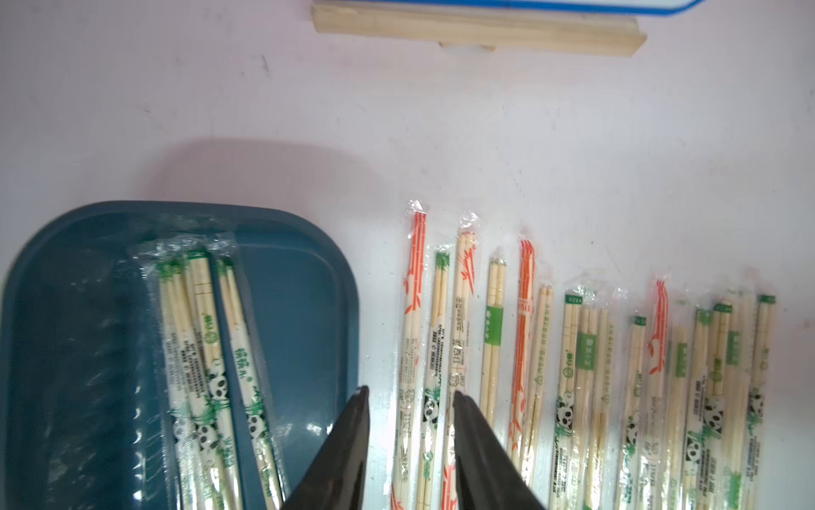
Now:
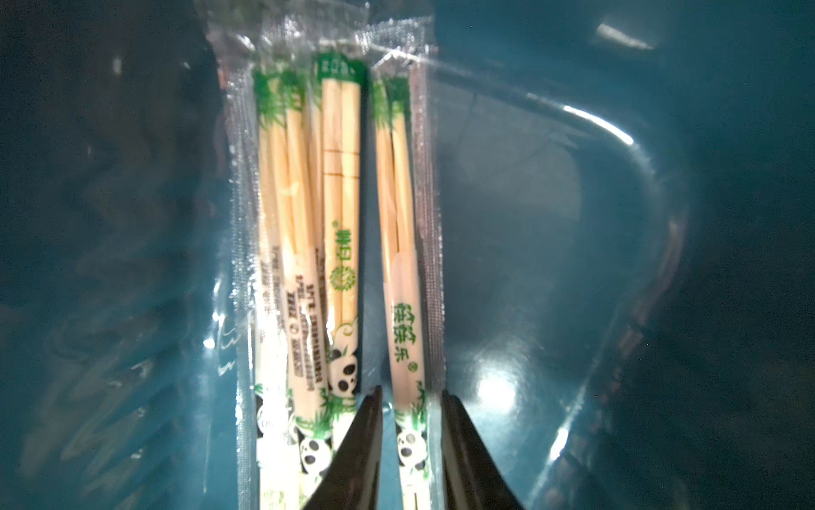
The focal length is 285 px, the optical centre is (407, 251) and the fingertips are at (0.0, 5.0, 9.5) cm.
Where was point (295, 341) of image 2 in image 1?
[188, 374]
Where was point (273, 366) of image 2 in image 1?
[178, 394]
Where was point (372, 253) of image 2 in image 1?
[220, 324]
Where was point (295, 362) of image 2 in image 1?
[188, 385]
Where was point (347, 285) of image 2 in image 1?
[213, 340]
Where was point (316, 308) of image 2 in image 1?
[196, 354]
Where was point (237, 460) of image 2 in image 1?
[163, 462]
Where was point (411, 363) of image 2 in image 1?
[248, 377]
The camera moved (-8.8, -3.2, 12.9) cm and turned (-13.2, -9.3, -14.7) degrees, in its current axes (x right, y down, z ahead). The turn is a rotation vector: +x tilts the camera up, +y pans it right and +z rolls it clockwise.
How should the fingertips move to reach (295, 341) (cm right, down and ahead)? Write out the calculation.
Match in image 1: (188, 374)
Lens distortion: small, but non-square pixels can throw off triangulation
Depth by eye ~ 8.8 cm
Right of the camera ~ -3.5 cm
Down from the camera ~ 2.6 cm
From the fingertips = (right, down, depth) - fingertips = (-3.5, 2.6, 8.8) - (0.0, 5.0, 9.5) = (-3.5, -2.4, -0.7) cm
Between the fingers? no
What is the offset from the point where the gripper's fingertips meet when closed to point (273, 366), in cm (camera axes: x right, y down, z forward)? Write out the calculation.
Match in image 1: (178, 394)
Lens distortion: small, but non-square pixels can throw off triangulation
Depth by eye ~ 9.5 cm
Right of the camera ~ -4.5 cm
Down from the camera ~ 3.6 cm
From the fingertips = (right, down, depth) - fingertips = (-4.5, 3.6, 9.5) - (0.0, 5.0, 9.5) = (-4.5, -1.4, 0.0) cm
Between the fingers? maybe
